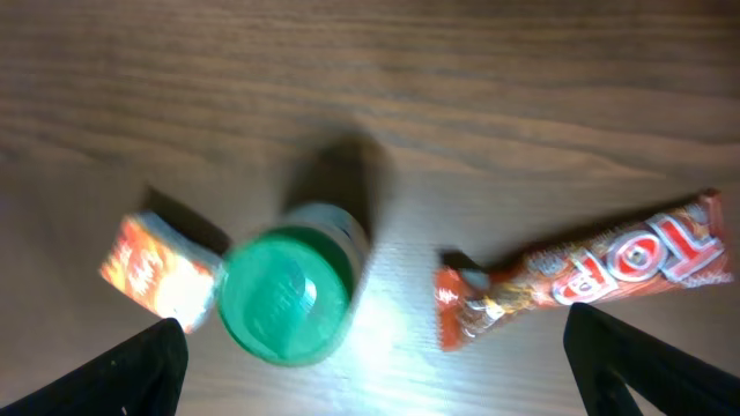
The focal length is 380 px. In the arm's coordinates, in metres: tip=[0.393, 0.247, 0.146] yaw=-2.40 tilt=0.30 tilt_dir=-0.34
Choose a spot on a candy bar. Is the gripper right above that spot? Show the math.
Candy bar: pixel (659, 254)
Where the gripper would land: (401, 223)
Gap right in the image ≈ 0.146 m
Gap up in the image ≈ -0.010 m
Image right, in the arm's axes = (cos(yaw), sin(yaw)) = (cos(-2.40), sin(-2.40)) = (-0.737, -0.675)
Image up, in the arm's axes = (-sin(yaw), cos(yaw)) = (0.675, -0.737)
Move = gap right × image right + gap up × image up = 0.146 × (-0.737, -0.675) + (-0.010) × (0.675, -0.737) = (-0.114, -0.091) m
New position = tip + move = (0.393, 0.247) + (-0.114, -0.091) = (0.279, 0.156) m
Length of the move = √((-0.114)² + (-0.091)²) = 0.146 m
Lined up (within 0.02 m)? 0.146 ≥ 0.02, so no
